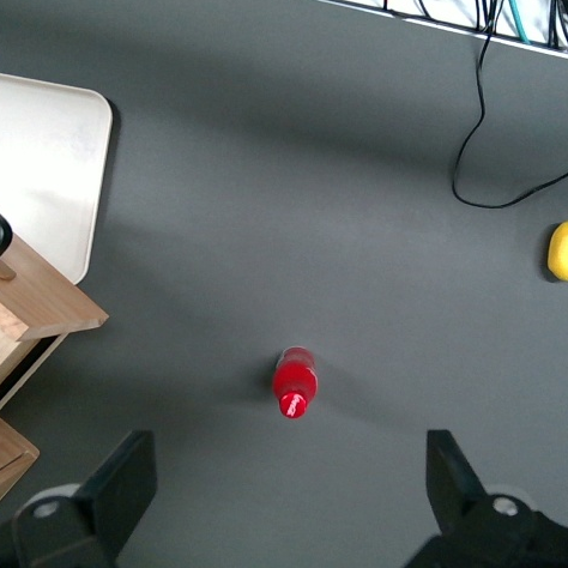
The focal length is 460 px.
in-plane offset from the gripper's centerline to the black handle at x=4, y=235:
left 24 centimeters, then up 6 centimeters
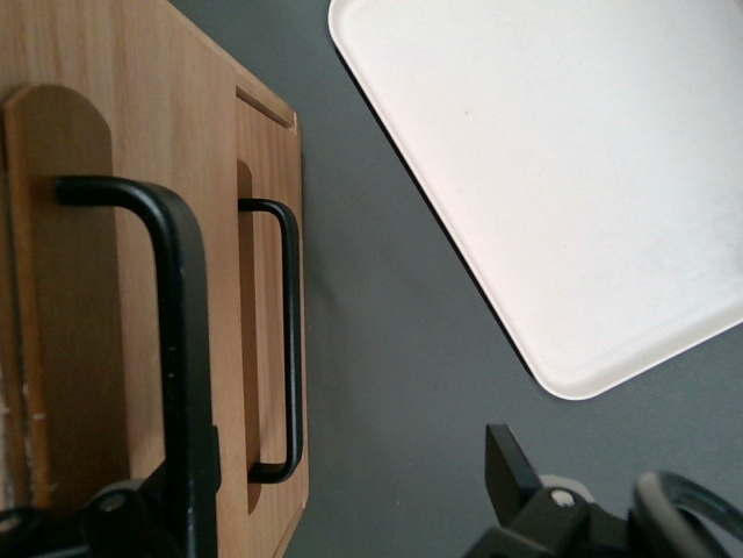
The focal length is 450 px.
in-plane offset from the gripper's centerline to the black handle at x=264, y=473:
left 6 centimeters, then down 8 centimeters
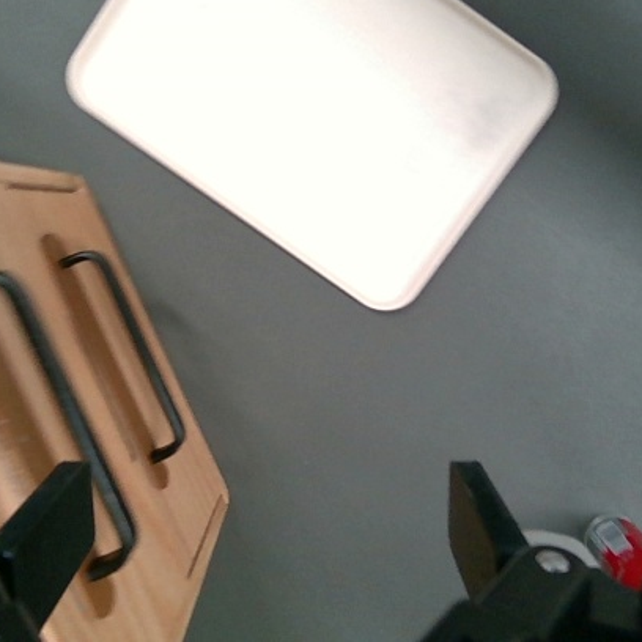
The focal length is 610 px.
in-plane offset from the gripper's centerline to the black handle at x=103, y=564:
left 9 centimeters, then down 12 centimeters
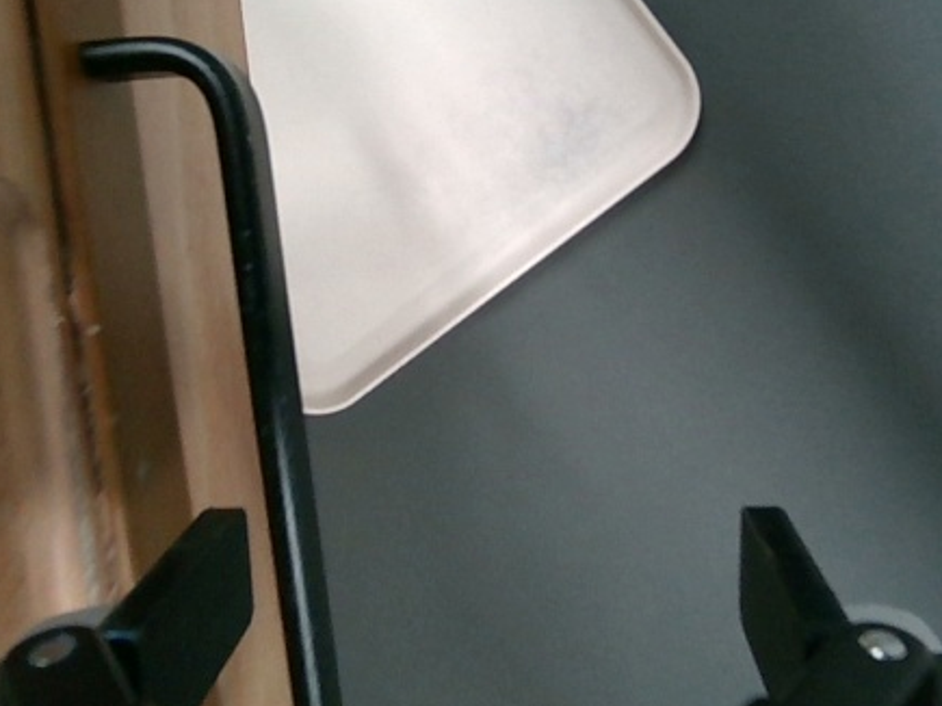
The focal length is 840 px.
in-plane offset from the gripper's centerline to the black handle at x=126, y=57:
left 7 centimeters, then up 9 centimeters
